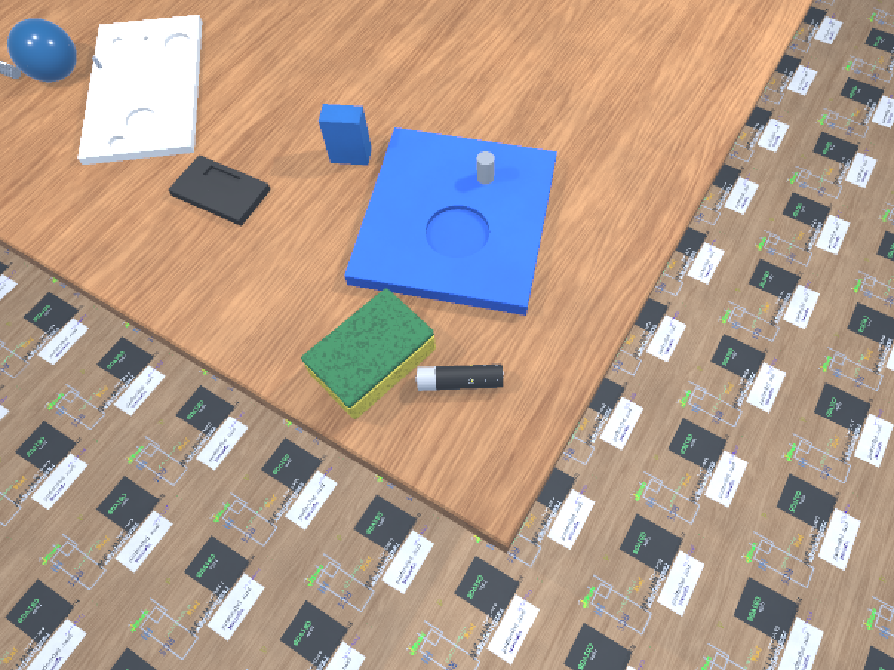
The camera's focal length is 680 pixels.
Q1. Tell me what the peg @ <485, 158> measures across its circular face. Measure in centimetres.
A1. 1.5 cm

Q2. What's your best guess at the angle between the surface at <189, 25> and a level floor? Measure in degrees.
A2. 1°

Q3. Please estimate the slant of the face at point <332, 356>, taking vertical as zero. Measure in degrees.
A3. 90°

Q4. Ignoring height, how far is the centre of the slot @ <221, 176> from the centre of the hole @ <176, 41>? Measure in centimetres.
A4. 19.1 cm

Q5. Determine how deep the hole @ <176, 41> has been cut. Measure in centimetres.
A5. 0.5 cm

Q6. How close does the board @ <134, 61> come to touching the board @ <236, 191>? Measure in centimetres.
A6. 1.4 cm

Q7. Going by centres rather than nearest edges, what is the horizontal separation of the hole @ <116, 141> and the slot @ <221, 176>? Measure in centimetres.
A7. 11.3 cm

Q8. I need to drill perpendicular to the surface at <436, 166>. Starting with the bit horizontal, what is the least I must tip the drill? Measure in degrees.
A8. 90°

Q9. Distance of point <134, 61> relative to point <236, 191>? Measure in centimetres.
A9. 20.9 cm

